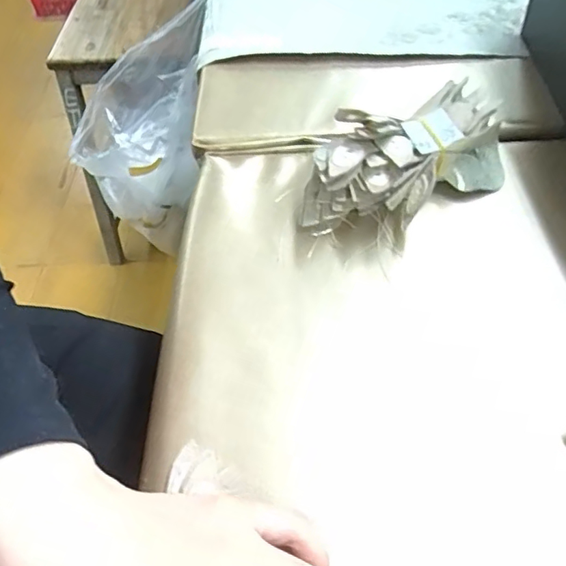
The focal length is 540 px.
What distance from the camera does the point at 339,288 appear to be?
34.2cm

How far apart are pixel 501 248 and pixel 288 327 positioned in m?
0.16

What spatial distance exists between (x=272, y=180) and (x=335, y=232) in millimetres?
69

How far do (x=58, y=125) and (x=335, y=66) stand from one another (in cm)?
134.5

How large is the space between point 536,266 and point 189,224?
9.47 inches

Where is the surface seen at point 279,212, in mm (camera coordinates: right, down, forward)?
(-3, -50, 378)

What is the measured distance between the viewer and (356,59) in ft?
1.50

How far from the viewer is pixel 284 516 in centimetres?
22.9

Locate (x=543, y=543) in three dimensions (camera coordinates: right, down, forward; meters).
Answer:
(0.151, 0.150, 0.310)

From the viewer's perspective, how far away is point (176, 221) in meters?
0.65

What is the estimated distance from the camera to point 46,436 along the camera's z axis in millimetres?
224

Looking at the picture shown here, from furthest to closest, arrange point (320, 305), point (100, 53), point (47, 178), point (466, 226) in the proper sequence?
point (47, 178) → point (100, 53) → point (466, 226) → point (320, 305)

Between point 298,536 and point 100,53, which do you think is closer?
point 298,536

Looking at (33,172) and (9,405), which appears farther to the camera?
(33,172)

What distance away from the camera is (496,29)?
18.29 inches

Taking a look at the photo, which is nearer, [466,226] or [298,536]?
[298,536]

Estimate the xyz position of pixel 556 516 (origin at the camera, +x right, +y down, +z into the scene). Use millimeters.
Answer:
(158, 135, 311)

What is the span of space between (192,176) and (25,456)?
18.24 inches

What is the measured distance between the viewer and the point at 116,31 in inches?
37.45

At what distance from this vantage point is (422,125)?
1.165 feet

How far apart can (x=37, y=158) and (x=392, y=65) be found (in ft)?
4.71

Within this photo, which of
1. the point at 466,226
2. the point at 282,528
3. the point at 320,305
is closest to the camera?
the point at 282,528

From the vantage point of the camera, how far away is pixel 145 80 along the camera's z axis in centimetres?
60.1
